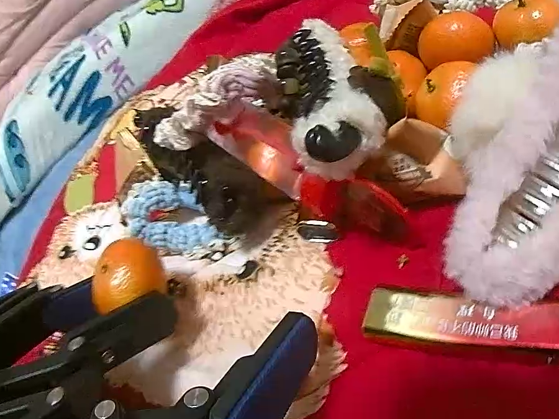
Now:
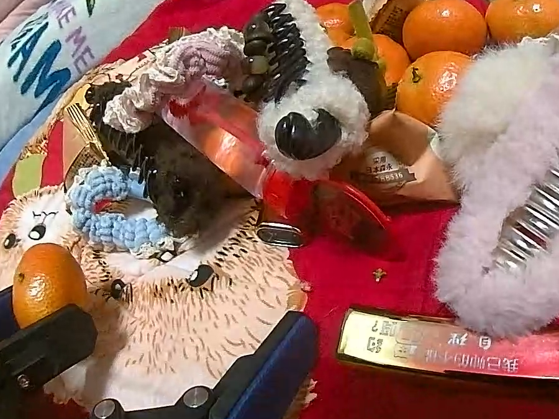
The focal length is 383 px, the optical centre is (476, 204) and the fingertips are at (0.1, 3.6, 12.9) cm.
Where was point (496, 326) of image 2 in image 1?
[496, 296]
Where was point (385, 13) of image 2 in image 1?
[401, 31]
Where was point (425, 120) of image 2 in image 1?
[438, 124]
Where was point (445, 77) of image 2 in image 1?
[455, 85]
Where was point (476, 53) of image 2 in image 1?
[480, 61]
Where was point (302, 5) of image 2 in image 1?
[325, 30]
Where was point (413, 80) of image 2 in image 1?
[428, 90]
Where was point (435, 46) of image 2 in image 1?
[447, 58]
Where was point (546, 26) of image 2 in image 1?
[545, 31]
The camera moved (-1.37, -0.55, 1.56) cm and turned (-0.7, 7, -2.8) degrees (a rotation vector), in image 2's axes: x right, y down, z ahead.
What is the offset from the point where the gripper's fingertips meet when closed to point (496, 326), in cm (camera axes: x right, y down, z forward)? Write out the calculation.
In image 1: (496, 296)
Lens distortion: small
Corrected for the turn = (496, 296) rotated by (0.7, -7, 2.8) degrees = (445, 291)
Shift in x = 445 − 496 = -51 px
Pixels from centre = 445 − 476 = -31 px
Depth = (focal length × move right − pixels from centre × move ahead) / shift = (383 × (-1.37) − (-31) × 1.56) / (-51) = (-524.71 − (-48.36)) / (-51) = -476.35 / (-51) = 9.3 cm
Right of the camera = (x − centre x) × depth / focal length = (496 − 476) × 9.3 / 383 = 0.5 cm
Down from the camera = (y − centre y) × depth / focal length = (326 − 204) × 9.3 / 383 = 3.0 cm
From the fingertips = (right, down, depth) − fingertips = (0.5, 3.0, 9.3) − (0.1, 3.6, 12.9) = (0.4, -0.6, -3.6) cm
Between the fingers? maybe
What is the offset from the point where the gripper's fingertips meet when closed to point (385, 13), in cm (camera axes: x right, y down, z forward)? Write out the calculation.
In image 1: (401, 31)
Lens distortion: too large to triangulate
Depth by eye ≈ 16.3 cm
Right of the camera ≈ -4.4 cm
Down from the camera ≈ -9.1 cm
From the fingertips = (right, down, depth) − fingertips = (-4.4, -9.1, 16.3) − (0.1, 3.6, 12.9) = (-4.5, -12.7, 3.4) cm
Between the fingers? no
